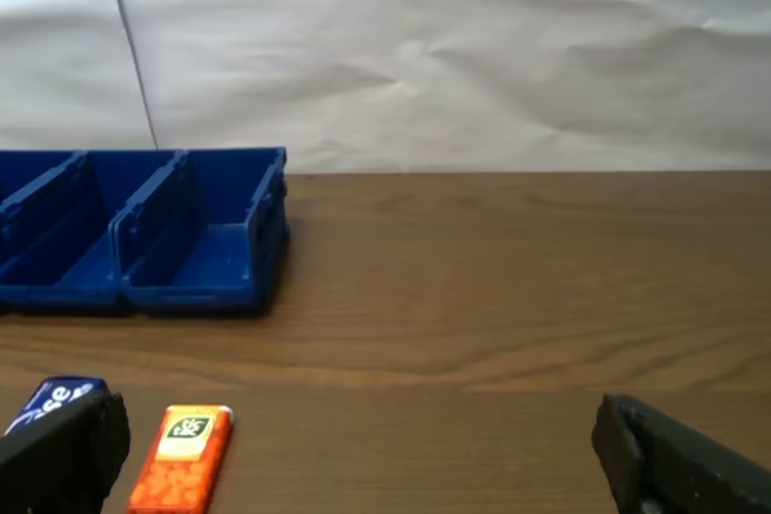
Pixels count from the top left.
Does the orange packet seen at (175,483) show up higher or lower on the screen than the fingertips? Lower
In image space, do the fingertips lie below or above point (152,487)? Above
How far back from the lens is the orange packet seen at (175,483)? About 25.2 centimetres
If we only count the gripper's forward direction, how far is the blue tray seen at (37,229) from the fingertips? About 28.7 centimetres
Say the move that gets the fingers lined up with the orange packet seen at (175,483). 9.8 centimetres to the left / 15.3 centimetres down
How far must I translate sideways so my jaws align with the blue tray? 27.3 centimetres to the left
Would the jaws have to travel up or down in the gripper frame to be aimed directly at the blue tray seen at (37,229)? Down
